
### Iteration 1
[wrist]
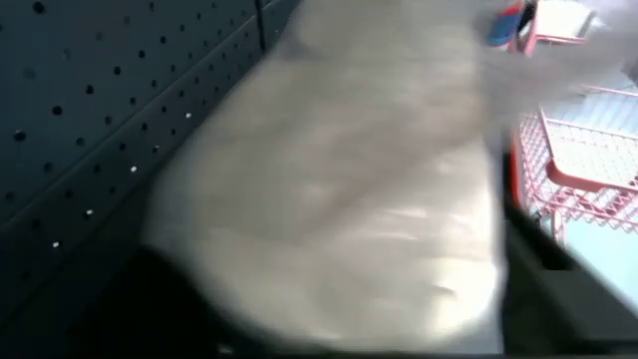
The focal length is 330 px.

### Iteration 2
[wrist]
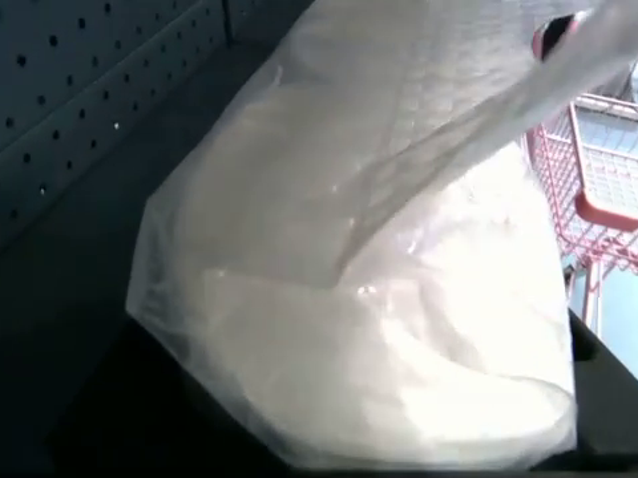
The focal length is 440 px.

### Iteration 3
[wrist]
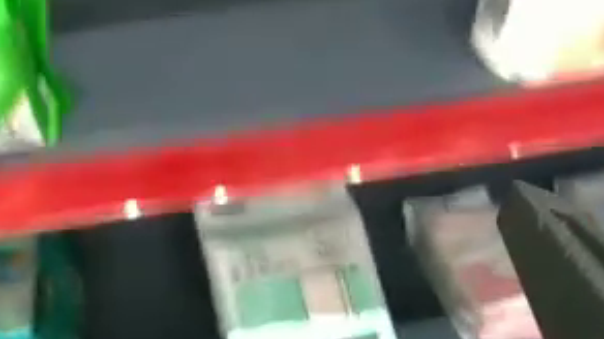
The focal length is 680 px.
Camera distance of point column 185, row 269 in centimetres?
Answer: The camera's distance to point column 185, row 269 comes out to 84.7 centimetres.
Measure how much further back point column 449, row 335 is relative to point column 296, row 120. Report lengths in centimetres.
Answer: The depth of point column 449, row 335 exceeds that of point column 296, row 120 by 36.9 centimetres.
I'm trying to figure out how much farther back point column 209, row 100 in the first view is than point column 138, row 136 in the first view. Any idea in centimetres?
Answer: The difference in camera distance, point column 209, row 100 in the first view minus point column 138, row 136 in the first view, is 7.7 centimetres.
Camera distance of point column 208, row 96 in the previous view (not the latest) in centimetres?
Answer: Point column 208, row 96 in the previous view (not the latest) is at a depth of 38.7 centimetres.
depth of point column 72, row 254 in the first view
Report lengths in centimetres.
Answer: Point column 72, row 254 in the first view is at a depth of 23.5 centimetres.
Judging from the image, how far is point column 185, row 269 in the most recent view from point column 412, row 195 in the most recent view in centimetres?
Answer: The Euclidean distance from point column 185, row 269 in the most recent view to point column 412, row 195 in the most recent view measures 31.1 centimetres.
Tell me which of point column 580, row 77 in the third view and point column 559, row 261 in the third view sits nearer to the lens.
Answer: Of point column 580, row 77 in the third view and point column 559, row 261 in the third view, the camera is closer to point column 559, row 261 in the third view.
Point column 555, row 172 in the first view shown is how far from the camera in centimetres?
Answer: From the lens, point column 555, row 172 in the first view shown is about 58.1 centimetres away.
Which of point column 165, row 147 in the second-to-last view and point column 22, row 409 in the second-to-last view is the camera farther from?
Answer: When point column 165, row 147 in the second-to-last view and point column 22, row 409 in the second-to-last view are compared by camera distance, the farther is point column 165, row 147 in the second-to-last view.
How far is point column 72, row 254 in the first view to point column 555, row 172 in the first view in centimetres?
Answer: The estimated distance from point column 555, row 172 in the first view to point column 72, row 254 in the first view is 69.6 centimetres.
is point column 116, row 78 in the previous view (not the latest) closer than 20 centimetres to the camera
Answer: nope
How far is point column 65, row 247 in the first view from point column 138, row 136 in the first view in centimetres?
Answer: From point column 65, row 247 in the first view to point column 138, row 136 in the first view it is 9.8 centimetres.
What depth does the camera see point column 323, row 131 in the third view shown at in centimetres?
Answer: Point column 323, row 131 in the third view shown appears at a camera distance of 44.0 centimetres.
